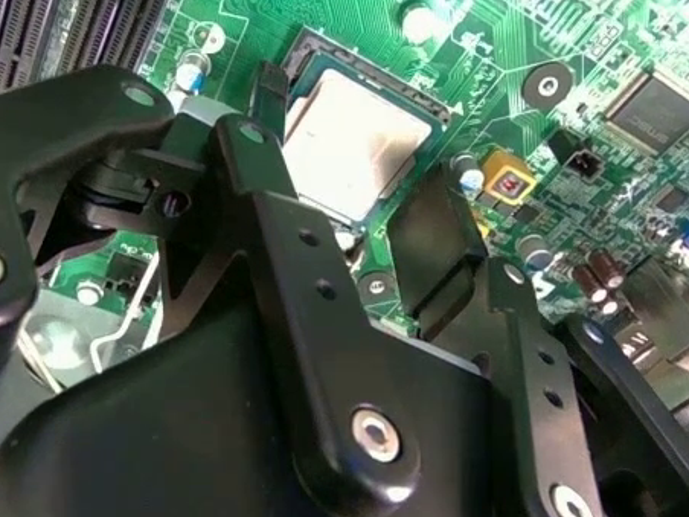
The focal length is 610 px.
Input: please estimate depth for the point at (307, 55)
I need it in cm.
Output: 13.7 cm
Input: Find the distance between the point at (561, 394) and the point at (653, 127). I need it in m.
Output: 0.094 m
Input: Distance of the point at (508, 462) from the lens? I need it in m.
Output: 0.081 m
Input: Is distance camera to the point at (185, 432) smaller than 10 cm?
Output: yes
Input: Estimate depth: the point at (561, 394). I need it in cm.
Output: 9.6 cm
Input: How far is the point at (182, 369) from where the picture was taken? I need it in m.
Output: 0.069 m
